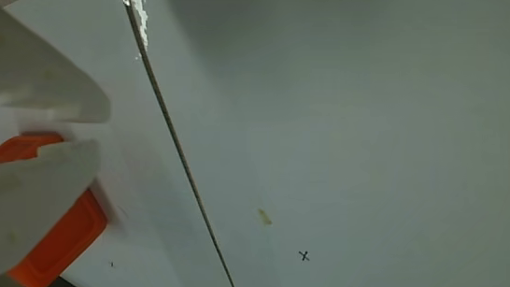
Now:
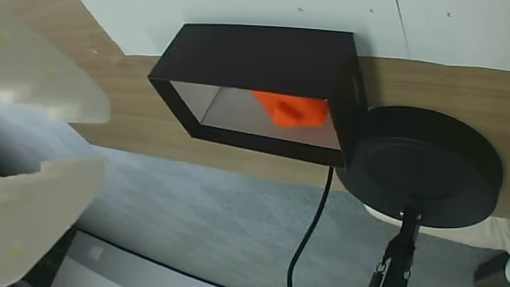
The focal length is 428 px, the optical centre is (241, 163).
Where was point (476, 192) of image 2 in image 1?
out of view
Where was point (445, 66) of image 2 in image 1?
out of view
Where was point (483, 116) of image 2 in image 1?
out of view
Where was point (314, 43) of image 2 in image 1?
out of view
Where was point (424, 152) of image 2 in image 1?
out of view
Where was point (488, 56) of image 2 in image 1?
out of view
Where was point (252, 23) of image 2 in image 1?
out of view
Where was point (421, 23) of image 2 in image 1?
out of view
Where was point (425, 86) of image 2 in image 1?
out of view
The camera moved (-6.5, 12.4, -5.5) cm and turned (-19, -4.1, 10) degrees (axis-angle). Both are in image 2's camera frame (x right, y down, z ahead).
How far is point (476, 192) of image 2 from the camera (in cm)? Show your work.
Match in image 1: out of view, so can't triangulate
Depth ≈ 32.6 cm
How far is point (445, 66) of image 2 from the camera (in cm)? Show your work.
Match in image 1: out of view, so can't triangulate
Depth ≈ 26.5 cm
